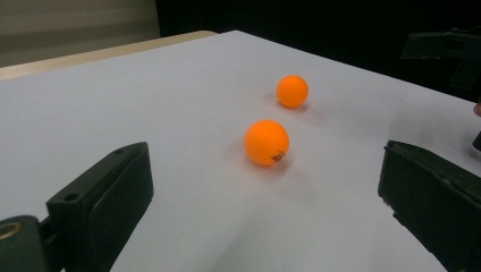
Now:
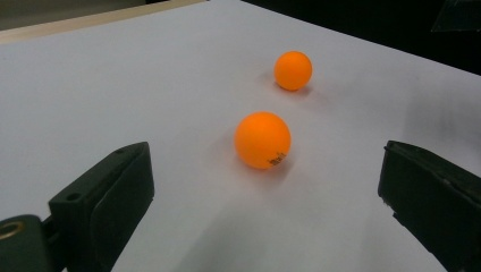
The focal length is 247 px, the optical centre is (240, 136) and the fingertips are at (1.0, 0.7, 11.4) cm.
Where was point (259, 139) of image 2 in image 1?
[263, 139]
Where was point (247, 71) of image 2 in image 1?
[254, 92]
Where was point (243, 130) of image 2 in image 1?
[250, 134]
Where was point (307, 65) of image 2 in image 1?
[305, 86]
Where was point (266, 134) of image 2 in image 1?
[268, 135]
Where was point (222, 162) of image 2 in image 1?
[234, 161]
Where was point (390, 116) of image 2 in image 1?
[378, 128]
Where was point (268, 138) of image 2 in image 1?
[270, 139]
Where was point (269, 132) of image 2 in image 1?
[271, 134]
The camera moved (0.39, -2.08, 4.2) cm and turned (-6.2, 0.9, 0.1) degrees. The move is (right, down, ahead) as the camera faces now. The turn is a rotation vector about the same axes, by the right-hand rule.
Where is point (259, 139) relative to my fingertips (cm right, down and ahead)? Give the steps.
Same point in image 1: (263, 139)
Lens distortion: small
Without the rotation = (263, 139) rotated by (6.2, -0.9, -0.1) degrees = (259, 112)
Parallax in y = 112 - 139 = -27 px
Pixels from centre = 112 - 136 = -24 px
Depth = (focal length × move down - pixels from centre × move ahead) / parallax = (247 × (-2.08) - (-24) × 4.2) / (-27) = (-513.76 - (-100.8)) / (-27) = -412.96 / (-27) = 15.3 cm
Right of the camera = (x - centre x) × depth / focal length = (259 - 240) × 15.3 / 247 = 1.2 cm
Down from the camera = (y - centre y) × depth / focal length = (139 - 136) × 15.3 / 247 = 0.2 cm
Offset = (right, down, depth) - fingertips = (1.2, 0.2, 15.3) - (1.0, 0.7, 11.4) = (0.2, -0.5, 3.9) cm
If I closed now, would that point be between the fingertips? no
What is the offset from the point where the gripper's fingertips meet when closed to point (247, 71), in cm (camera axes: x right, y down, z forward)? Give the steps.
Same point in image 1: (254, 92)
Lens distortion: small
Without the rotation = (254, 92) rotated by (6.2, -0.9, -0.1) degrees = (250, 64)
Parallax in y = 64 - 71 = -7 px, too small to triangulate
Depth ≈ 28.7 cm
Right of the camera = (x - centre x) × depth / focal length = (247 - 240) × 28.7 / 247 = 0.8 cm
Down from the camera = (y - centre y) × depth / focal length = (71 - 136) × 28.7 / 247 = -7.6 cm
Offset = (right, down, depth) - fingertips = (0.8, -7.6, 28.7) - (1.0, 0.7, 11.4) = (-0.2, -8.3, 17.3) cm
If I closed now, would that point be between the fingertips? no
